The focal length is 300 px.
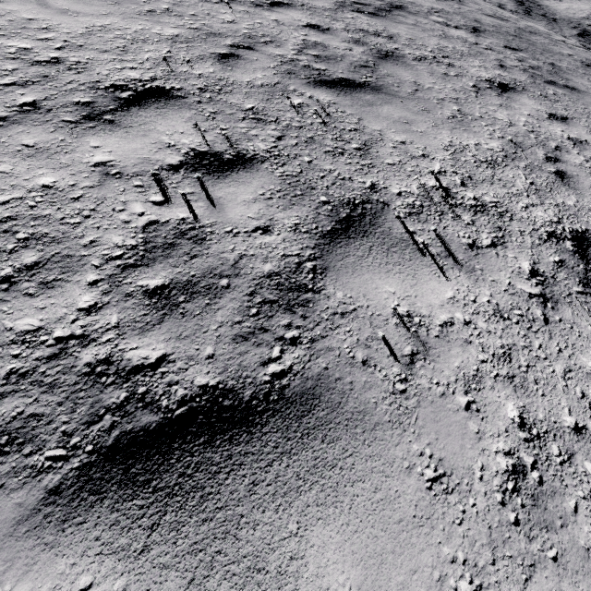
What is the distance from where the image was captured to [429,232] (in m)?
2.35

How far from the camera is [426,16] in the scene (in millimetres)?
7211

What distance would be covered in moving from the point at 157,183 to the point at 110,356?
126 cm

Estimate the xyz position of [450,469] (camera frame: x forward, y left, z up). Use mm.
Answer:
(1358, -711, -800)

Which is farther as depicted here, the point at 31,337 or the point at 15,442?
the point at 31,337

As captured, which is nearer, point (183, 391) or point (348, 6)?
point (183, 391)

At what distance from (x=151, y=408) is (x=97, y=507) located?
14.0 inches

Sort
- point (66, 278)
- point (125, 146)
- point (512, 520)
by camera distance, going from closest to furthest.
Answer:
point (512, 520) → point (66, 278) → point (125, 146)

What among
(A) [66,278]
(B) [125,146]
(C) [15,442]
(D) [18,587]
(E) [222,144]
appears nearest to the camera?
(D) [18,587]

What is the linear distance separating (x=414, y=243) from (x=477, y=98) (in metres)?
3.85

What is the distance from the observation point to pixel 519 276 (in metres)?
2.25

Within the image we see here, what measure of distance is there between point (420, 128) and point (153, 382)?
12.3 feet

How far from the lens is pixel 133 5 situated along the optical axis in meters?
3.79

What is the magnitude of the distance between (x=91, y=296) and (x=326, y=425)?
1326 millimetres

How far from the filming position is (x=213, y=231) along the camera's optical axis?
6.27 feet

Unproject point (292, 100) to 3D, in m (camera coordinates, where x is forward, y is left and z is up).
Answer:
(3.13, 0.03, 2.07)

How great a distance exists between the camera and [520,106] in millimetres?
4676

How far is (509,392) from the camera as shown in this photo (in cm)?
165

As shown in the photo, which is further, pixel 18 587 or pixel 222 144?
pixel 222 144

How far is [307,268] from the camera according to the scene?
1.89 m

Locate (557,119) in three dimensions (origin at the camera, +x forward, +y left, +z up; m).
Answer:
(4.75, -4.21, 2.83)

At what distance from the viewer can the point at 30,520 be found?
1005mm

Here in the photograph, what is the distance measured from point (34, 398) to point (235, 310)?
2.97ft
